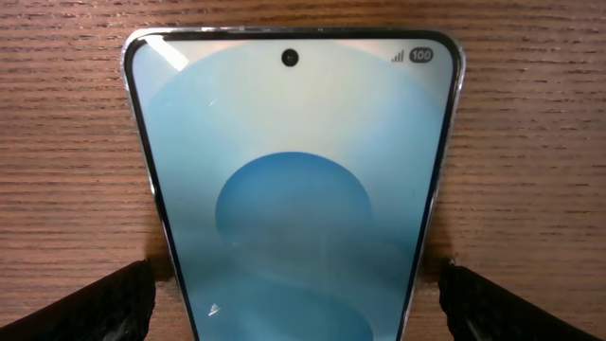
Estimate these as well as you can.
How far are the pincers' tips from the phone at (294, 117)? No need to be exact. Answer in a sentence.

The phone at (294, 117) sits 2 inches from the gripper's fingertips.

